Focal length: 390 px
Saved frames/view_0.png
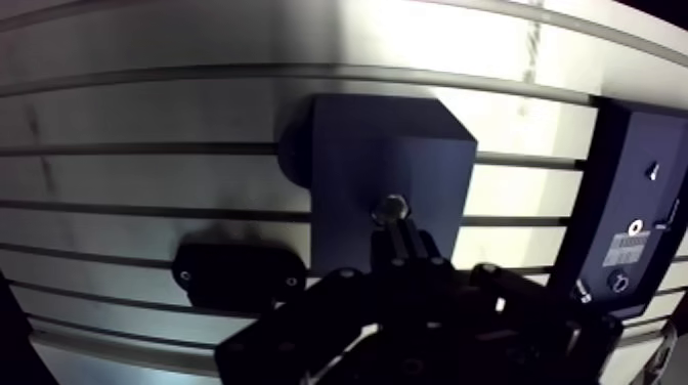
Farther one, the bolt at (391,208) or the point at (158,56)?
the point at (158,56)
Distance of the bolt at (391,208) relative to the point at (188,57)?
14.6 cm
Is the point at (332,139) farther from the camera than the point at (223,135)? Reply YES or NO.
NO
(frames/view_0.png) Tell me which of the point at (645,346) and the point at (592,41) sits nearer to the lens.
the point at (592,41)
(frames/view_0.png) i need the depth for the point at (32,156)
24.2 cm
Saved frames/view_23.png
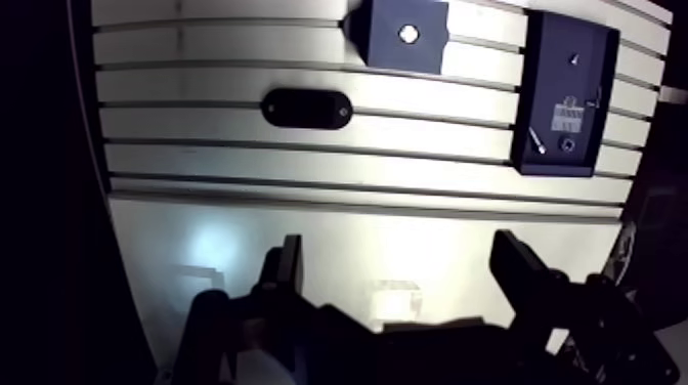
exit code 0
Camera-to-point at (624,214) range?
52.5 cm
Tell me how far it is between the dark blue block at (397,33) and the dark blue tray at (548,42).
21.4 cm
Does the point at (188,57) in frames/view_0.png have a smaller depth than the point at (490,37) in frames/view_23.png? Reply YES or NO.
YES
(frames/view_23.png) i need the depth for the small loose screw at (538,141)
44.9 cm
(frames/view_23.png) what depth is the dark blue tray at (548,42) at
40.0 cm
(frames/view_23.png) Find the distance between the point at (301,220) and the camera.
50.6 cm
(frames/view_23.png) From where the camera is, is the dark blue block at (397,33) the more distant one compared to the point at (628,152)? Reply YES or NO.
NO
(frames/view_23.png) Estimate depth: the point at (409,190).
50.5 cm
